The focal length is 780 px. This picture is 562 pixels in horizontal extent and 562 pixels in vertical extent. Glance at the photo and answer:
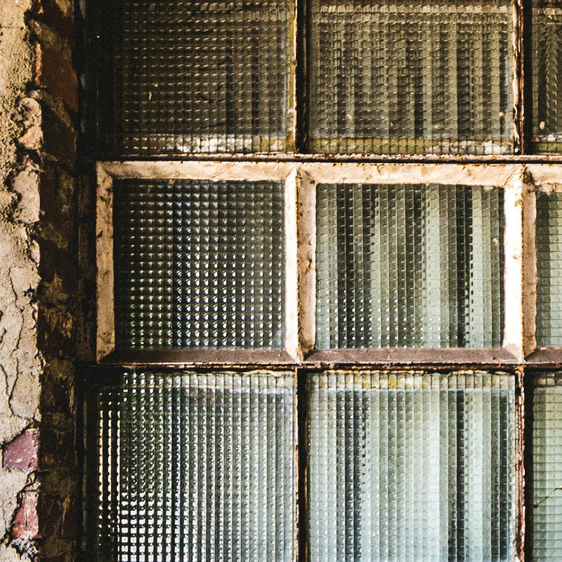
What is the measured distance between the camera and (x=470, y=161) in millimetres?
1567

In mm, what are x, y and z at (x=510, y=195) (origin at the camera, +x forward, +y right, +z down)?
(1561, 473, -175)

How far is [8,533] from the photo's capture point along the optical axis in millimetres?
1469

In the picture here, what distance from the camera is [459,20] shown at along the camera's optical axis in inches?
64.0

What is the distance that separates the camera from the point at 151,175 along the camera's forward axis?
1.68 m

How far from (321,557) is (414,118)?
0.91 m

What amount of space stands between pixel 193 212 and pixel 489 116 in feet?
2.09

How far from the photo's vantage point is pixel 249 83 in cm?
168

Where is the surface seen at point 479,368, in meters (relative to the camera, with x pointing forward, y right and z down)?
(1.51, 0.40, 0.18)

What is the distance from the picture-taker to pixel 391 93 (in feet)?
5.34

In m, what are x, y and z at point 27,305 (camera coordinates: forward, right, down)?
(1.52, -0.45, 0.05)

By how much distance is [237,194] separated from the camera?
166cm

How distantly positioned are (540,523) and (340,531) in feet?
1.33

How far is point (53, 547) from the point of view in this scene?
150 centimetres

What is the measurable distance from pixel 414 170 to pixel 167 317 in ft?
1.92

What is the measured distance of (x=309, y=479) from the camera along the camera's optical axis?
1.55 m

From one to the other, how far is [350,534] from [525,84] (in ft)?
3.23

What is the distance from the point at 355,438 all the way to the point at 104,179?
0.73m
